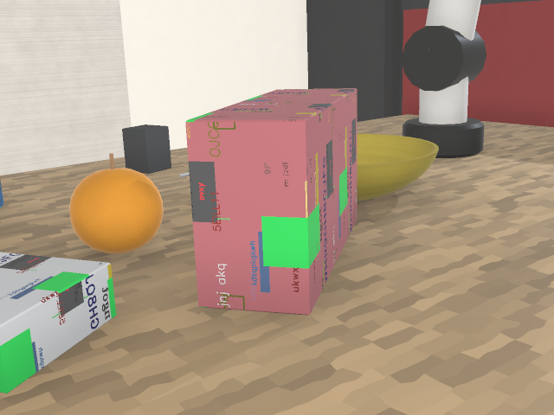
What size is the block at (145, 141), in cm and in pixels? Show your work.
Real size: about 5.1 cm
Edge pixels: (144, 124), (148, 173)
Size in the image = sqrt((148 - 144)^2 + (173 - 124)^2) = 49 px
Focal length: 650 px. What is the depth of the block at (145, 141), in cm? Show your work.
Depth = focal length * real size / size in the image = 650 * 5.1 / 49 = 67.7 cm
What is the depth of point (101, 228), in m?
0.40
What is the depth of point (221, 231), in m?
0.32
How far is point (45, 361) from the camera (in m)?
0.28
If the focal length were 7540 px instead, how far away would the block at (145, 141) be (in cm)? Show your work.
Depth = focal length * real size / size in the image = 7540 * 5.1 / 49 = 784.8 cm
